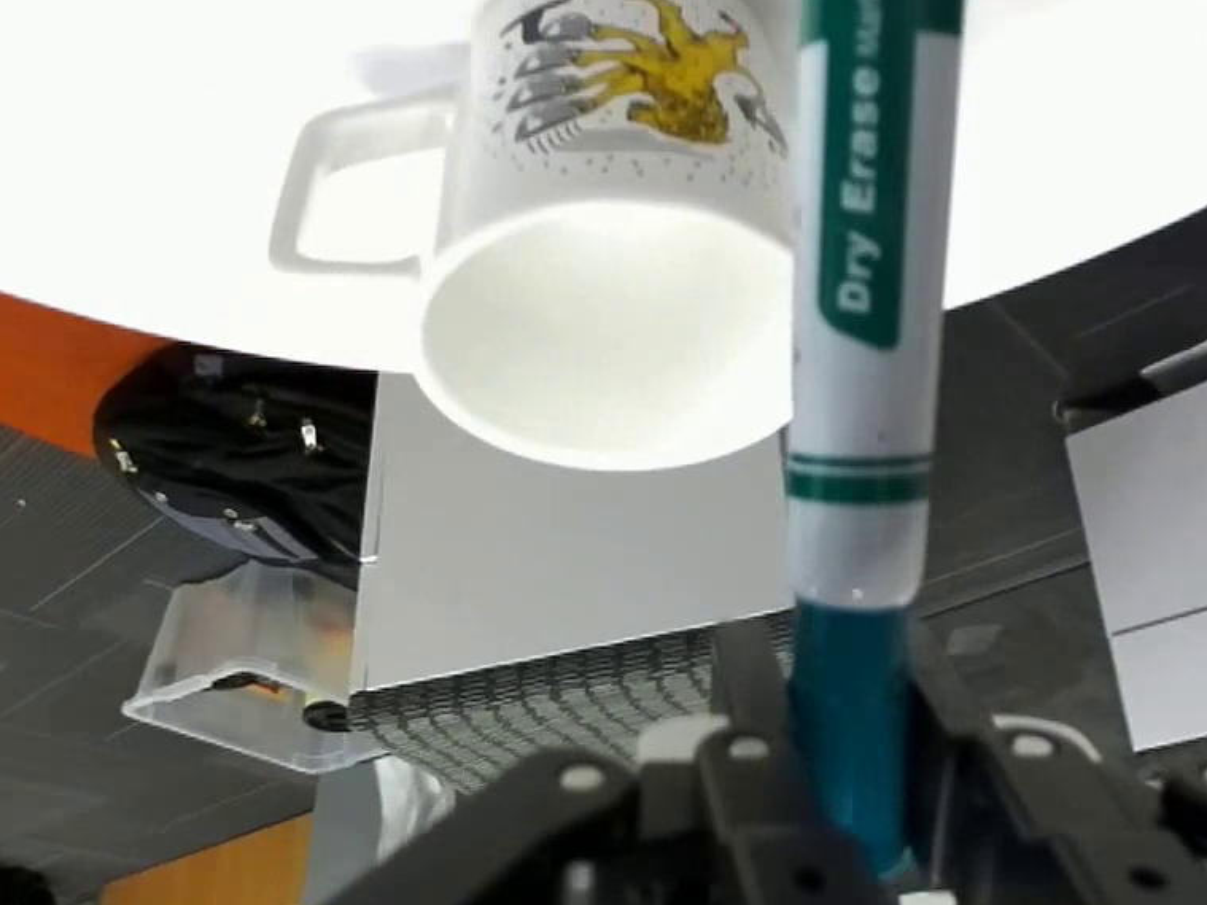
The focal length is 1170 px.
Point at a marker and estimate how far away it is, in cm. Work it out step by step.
Location: (877, 62)
Edge pixels: (793, 424), (932, 433)
Apparent span = √((932 − 793)² + (433 − 424)²) = 139 px
Real span ≈ 1.5 cm
Distance from the camera = focal length × real span / apparent span = 1170 × 1.5 / 139 = 12.6 cm
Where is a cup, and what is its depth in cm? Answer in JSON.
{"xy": [593, 277], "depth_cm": 28.3}
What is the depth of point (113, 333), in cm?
154.4
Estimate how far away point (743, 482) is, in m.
1.105
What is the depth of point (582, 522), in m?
1.169
